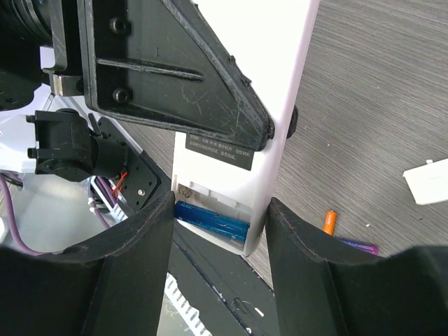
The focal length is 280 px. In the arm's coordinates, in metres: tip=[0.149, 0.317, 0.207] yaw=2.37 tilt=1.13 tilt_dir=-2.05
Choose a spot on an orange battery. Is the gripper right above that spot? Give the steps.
Orange battery: pixel (328, 222)
Spot straight below the gripper: (219, 200)
Offset right in the picture ~ 0.022 m
Offset up in the picture ~ -0.014 m
Picture right, in the arm's axes = (cos(yaw), sin(yaw)) = (cos(2.37), sin(2.37)) = (-0.717, 0.697)
Picture up, in the arm's axes = (-sin(yaw), cos(yaw)) = (-0.697, -0.717)
Move = offset right * picture right + offset up * picture up = 0.022 * (-0.717, 0.697) + (-0.014) * (-0.697, -0.717) = (-0.006, 0.025) m
Target = tip + move = (0.149, 0.317) + (-0.006, 0.025) = (0.143, 0.342) m
Length of the move = sqrt((-0.006)**2 + 0.025**2) = 0.026 m
Lined up (within 0.02 m)? 0.026 >= 0.02, so no
